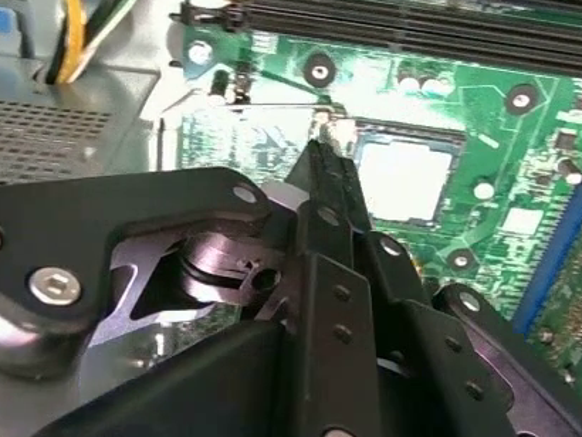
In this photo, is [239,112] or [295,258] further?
[239,112]

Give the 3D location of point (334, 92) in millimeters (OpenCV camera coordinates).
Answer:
(16, -46, 207)

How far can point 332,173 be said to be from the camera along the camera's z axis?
0.15 m

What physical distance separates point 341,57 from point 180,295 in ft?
0.40

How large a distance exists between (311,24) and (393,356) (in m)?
0.13

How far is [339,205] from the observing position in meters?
0.14

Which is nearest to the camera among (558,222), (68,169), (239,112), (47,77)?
(68,169)

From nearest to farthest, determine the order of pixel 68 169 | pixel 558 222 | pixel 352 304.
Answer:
1. pixel 352 304
2. pixel 68 169
3. pixel 558 222

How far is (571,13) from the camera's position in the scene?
0.617ft

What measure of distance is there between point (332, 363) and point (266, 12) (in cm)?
14.4

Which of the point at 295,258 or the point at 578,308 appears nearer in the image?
the point at 295,258

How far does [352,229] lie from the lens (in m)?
0.13

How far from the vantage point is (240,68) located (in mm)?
202

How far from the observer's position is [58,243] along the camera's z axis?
0.08 metres

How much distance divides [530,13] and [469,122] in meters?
0.04

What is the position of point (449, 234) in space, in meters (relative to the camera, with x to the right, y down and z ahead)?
(0.068, 0.007, 0.241)

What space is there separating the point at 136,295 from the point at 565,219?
0.19 metres

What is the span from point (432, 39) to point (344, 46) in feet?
0.10

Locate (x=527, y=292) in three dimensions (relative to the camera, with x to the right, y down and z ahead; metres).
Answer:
(0.107, 0.034, 0.255)

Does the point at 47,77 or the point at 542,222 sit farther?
the point at 542,222

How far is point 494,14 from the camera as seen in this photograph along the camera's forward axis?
0.623 feet

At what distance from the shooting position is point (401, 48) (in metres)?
0.19

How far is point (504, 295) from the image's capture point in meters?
0.26
